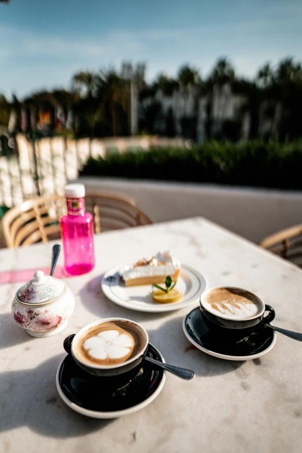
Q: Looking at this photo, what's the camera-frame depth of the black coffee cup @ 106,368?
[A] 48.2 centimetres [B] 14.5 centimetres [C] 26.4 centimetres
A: [A]
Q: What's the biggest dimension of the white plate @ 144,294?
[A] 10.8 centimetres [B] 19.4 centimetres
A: [B]
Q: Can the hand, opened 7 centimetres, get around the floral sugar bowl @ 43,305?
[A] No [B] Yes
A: [A]
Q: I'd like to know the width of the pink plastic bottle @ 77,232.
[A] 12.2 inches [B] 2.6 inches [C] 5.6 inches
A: [B]
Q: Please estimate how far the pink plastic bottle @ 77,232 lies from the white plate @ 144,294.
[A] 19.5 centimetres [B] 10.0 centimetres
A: [A]
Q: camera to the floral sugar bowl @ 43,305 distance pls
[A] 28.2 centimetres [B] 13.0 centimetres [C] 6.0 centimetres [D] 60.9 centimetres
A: [D]
